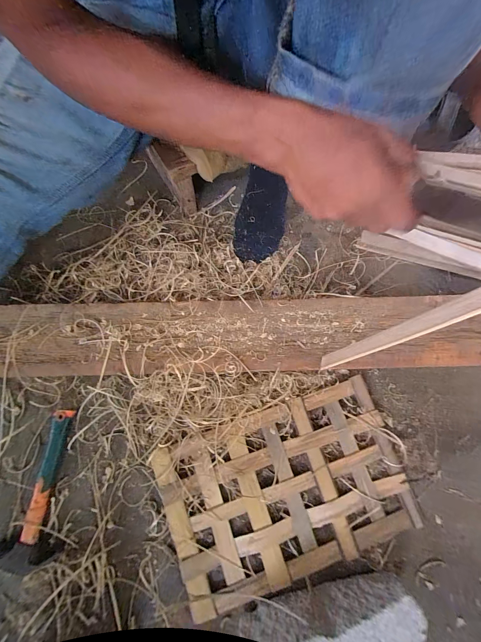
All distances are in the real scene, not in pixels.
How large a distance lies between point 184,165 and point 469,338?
51.0cm

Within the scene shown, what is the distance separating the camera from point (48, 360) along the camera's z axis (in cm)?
39.7

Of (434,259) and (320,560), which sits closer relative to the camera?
(320,560)

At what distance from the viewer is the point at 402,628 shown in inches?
12.21

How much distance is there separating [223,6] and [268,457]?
524mm

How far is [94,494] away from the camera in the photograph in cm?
39.9

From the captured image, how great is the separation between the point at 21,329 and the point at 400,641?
63.6 cm

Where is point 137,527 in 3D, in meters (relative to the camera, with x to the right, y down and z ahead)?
(-0.150, 0.302, 0.389)

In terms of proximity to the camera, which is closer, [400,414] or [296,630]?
[296,630]

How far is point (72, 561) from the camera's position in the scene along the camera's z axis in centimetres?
37.2

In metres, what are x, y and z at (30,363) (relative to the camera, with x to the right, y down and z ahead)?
(-0.309, 0.063, 0.391)

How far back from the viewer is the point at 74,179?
1.218 feet

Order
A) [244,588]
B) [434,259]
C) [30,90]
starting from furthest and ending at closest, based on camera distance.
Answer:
[434,259] → [244,588] → [30,90]

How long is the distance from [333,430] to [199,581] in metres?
0.280

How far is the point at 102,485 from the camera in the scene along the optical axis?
0.401 m

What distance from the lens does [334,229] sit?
0.511 m

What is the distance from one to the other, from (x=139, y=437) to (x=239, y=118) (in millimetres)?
428

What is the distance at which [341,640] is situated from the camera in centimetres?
30.8

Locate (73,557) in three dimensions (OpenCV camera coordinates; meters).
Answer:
(-0.234, 0.332, 0.374)

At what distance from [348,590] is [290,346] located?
0.330 metres

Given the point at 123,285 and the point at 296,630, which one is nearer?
the point at 296,630

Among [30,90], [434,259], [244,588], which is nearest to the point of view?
[30,90]

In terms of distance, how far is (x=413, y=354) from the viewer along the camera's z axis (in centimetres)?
39.7
